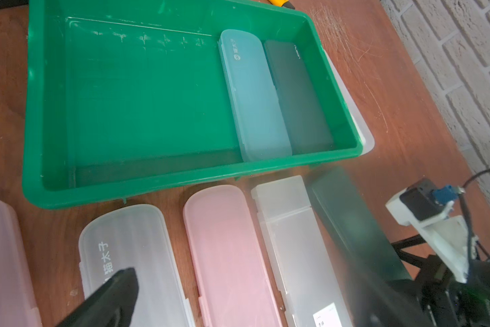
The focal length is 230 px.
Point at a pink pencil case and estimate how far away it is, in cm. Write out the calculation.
Pixel: (240, 315)
Opposite edges: (196, 278), (263, 260)
Apparent size = sqrt((263 - 196)^2 + (278 - 260)^2) = 69 px
Real size ≈ 7.5 cm
Distance = focal length * real size / apparent size = 230 * 7.5 / 69 = 25.0 cm
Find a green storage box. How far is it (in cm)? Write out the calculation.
Pixel: (131, 125)
Opposite edges: (28, 81), (340, 93)
Apparent size = sqrt((340 - 28)^2 + (93 - 81)^2) = 312 px
Real size ≈ 36.6 cm
Distance = focal length * real size / apparent size = 230 * 36.6 / 312 = 27.0 cm
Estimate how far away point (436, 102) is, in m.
0.641
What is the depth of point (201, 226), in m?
0.240
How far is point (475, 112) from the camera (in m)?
0.571
